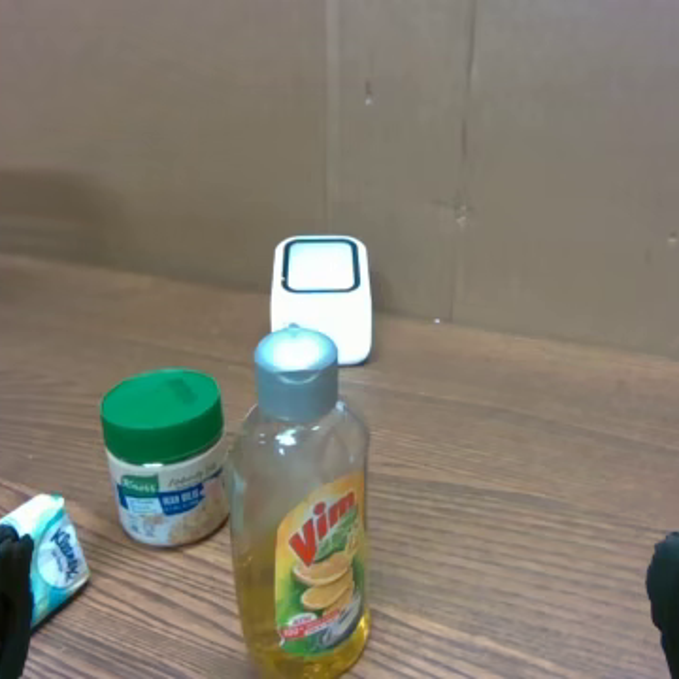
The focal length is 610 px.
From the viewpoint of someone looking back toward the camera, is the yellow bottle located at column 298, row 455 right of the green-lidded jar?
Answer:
no
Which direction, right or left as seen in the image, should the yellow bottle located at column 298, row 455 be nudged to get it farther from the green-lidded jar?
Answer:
right
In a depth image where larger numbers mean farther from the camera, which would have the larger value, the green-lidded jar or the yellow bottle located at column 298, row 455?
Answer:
the green-lidded jar
